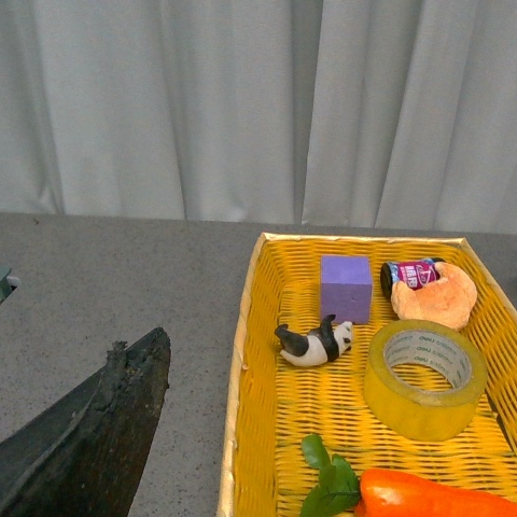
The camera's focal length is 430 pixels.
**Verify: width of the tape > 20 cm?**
no

